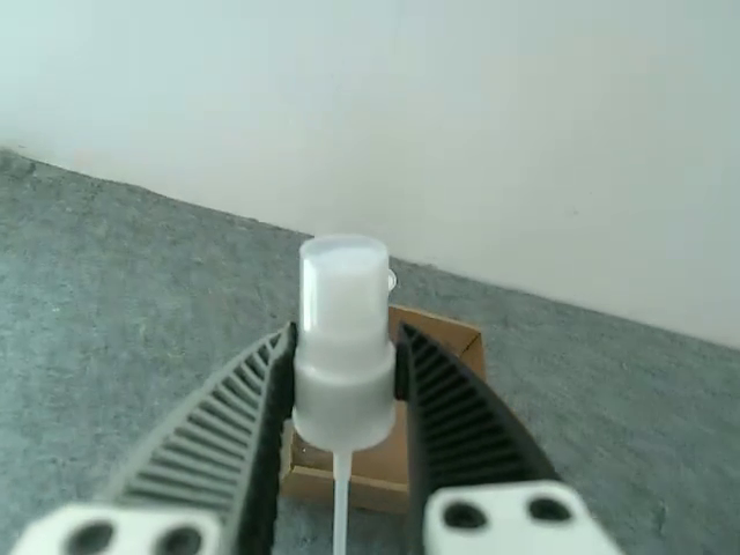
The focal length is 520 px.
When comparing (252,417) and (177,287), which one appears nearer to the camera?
(252,417)

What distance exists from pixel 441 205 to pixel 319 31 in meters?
0.23

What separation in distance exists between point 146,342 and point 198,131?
0.742ft

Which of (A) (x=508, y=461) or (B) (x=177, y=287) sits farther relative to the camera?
(B) (x=177, y=287)

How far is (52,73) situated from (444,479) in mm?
571

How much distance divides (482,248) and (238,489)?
1.962 ft

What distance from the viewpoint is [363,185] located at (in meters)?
0.58

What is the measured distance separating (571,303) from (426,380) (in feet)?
2.15

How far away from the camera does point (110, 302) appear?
462 millimetres

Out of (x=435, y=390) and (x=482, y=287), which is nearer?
(x=435, y=390)

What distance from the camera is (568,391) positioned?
59.7cm

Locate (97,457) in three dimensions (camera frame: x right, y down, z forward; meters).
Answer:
(-0.194, 0.123, 0.374)

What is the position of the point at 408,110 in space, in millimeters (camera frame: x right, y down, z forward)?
(39, -173, 517)

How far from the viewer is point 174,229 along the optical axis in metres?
0.54

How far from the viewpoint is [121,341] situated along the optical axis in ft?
1.44

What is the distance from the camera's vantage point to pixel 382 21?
44.8cm

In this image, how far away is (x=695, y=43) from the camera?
1.520 ft

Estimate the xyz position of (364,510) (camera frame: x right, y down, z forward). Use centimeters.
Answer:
(-0.3, 17.5, 40.6)

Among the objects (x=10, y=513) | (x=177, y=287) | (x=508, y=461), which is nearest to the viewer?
(x=508, y=461)

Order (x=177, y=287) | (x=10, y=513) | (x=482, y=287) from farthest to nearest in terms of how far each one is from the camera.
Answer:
(x=482, y=287), (x=177, y=287), (x=10, y=513)

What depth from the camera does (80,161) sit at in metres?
0.57

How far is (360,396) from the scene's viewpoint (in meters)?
0.12

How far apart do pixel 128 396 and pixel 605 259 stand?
556mm
